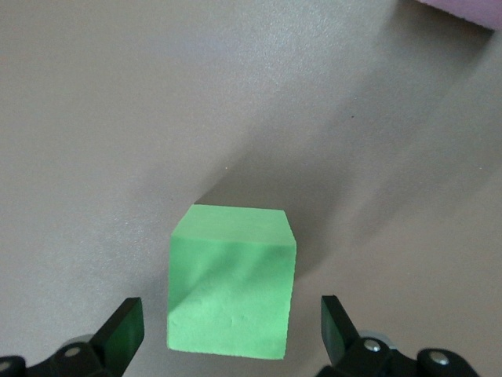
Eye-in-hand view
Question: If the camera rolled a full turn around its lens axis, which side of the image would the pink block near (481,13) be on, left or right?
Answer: right

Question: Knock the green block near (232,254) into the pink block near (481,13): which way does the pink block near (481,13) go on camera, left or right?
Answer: right

